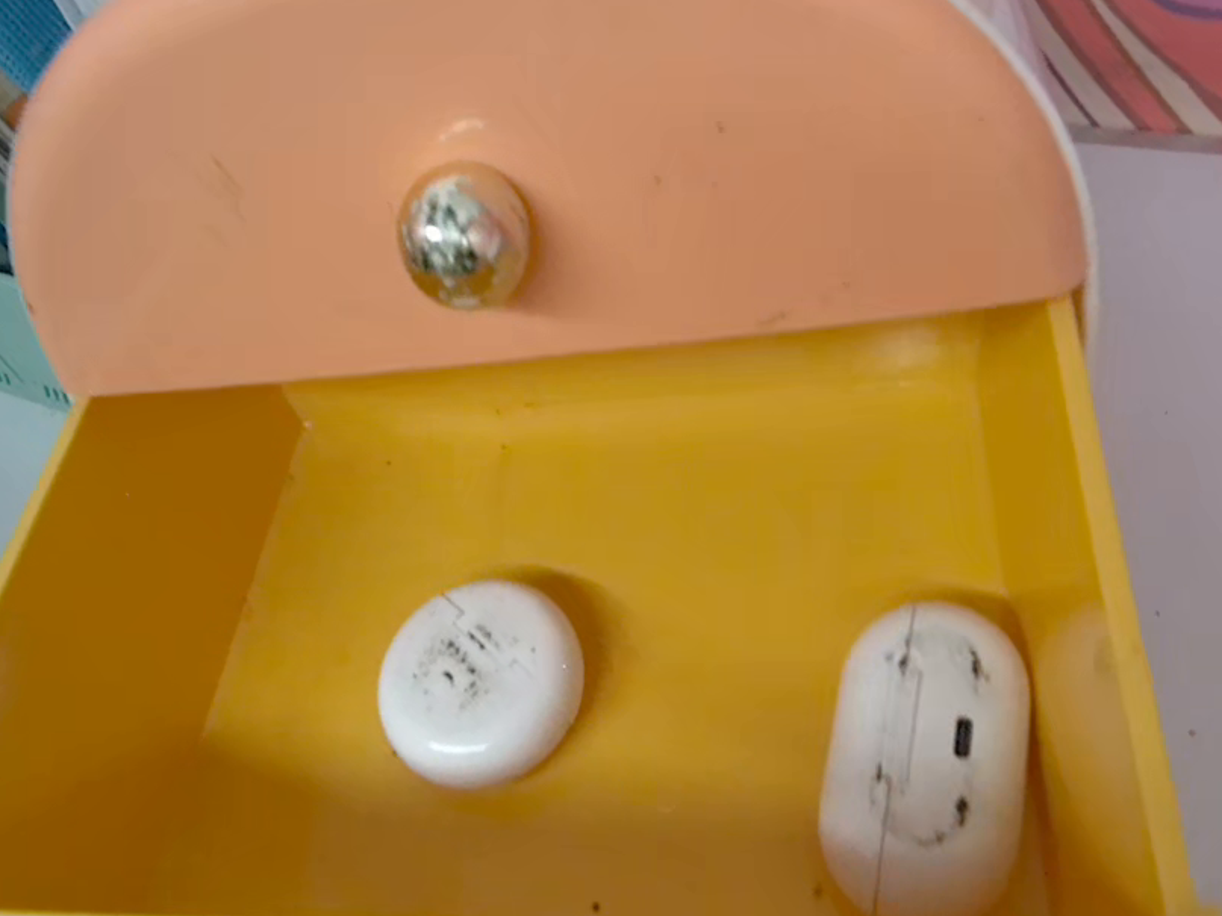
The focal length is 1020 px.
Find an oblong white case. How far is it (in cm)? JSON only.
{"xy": [924, 762], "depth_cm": 20.8}
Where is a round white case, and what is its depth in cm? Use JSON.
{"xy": [480, 683], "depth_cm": 24.6}
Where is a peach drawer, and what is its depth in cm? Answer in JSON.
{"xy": [544, 123], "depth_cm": 16.9}
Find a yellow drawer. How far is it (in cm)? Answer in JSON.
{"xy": [1115, 609], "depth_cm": 16.1}
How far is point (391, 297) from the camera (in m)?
0.197
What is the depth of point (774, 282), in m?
0.189
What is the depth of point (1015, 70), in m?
0.164
